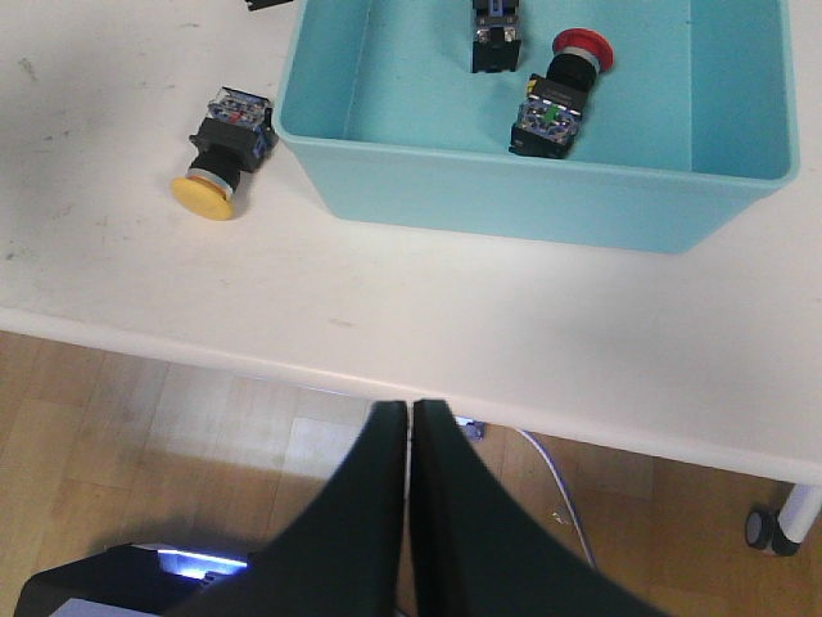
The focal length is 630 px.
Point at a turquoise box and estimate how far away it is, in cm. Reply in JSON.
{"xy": [398, 134], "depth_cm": 40.5}
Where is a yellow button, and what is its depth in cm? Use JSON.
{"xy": [203, 198], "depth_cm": 37.1}
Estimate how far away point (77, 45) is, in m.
0.443
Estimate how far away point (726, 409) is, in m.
0.341
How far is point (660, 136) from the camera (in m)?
0.390
